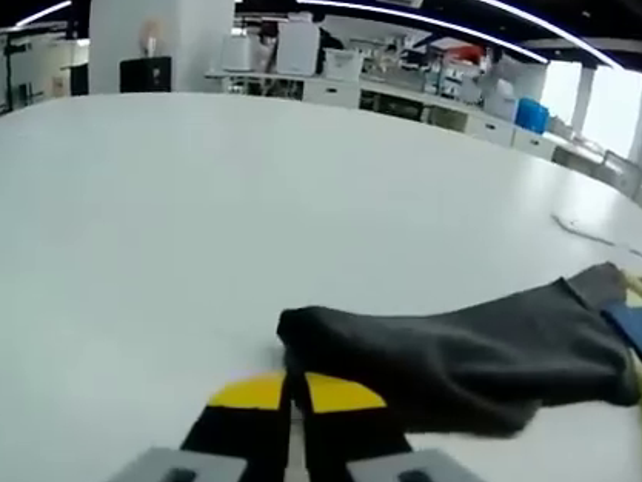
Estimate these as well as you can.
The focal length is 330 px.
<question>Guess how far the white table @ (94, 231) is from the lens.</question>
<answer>It's about 22.9 cm away.</answer>
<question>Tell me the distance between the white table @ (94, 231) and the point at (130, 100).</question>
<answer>Roughly 84.9 cm.</answer>
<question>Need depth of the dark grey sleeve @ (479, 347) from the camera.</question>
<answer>Around 15.5 cm.</answer>
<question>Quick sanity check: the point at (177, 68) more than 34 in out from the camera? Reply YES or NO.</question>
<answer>YES</answer>
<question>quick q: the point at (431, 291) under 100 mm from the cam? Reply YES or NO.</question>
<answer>NO</answer>
